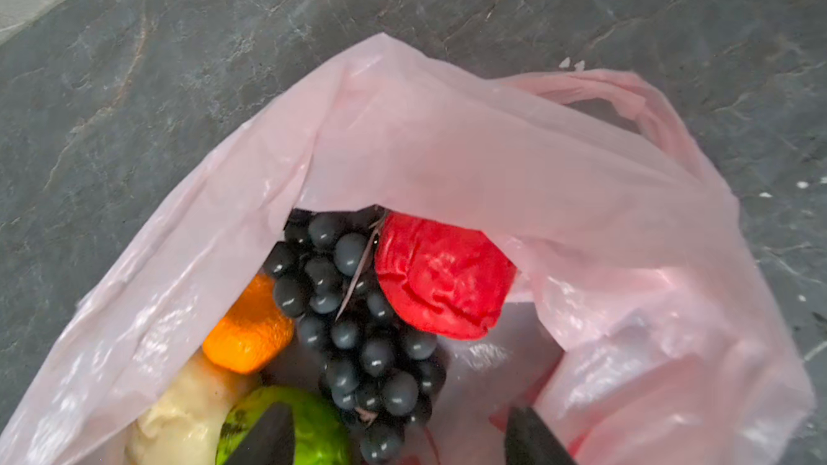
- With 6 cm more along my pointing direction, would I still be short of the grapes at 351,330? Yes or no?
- Yes.
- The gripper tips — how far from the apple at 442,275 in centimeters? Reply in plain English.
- From the end effector fingertips to the apple at 442,275 it is 8.1 cm.
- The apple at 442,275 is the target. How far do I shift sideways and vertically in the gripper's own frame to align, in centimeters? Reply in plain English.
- The in-plane displacement from the gripper axis to the apple at 442,275 amounts to 1.9 cm right and 2.1 cm down.
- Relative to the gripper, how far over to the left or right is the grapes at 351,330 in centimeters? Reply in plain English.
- Laterally, the grapes at 351,330 lie away from the gripper tips by 2.2 cm left.
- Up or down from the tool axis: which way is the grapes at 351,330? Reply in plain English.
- To aim directly at the grapes at 351,330, the end effector must shift, in its own frame, down.
